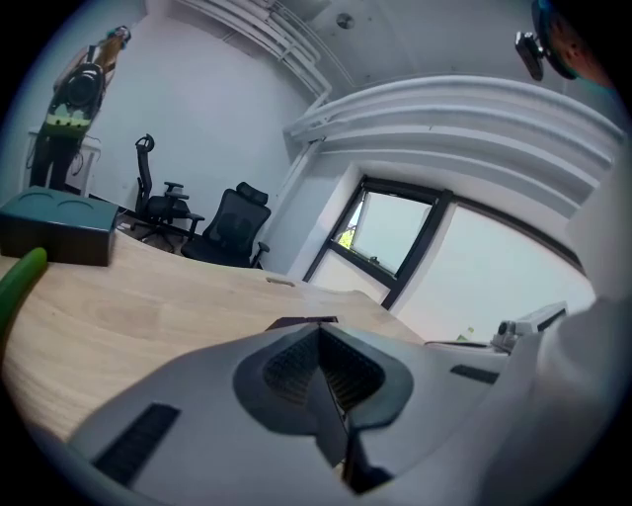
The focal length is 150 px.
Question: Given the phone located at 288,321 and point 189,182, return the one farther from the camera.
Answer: point 189,182

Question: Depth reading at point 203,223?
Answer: about 5.6 ft

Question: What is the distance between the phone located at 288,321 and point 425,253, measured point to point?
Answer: about 3.8 ft

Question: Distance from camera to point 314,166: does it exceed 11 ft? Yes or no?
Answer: no

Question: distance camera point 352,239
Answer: about 5.9 ft

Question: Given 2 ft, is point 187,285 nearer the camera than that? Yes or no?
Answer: yes

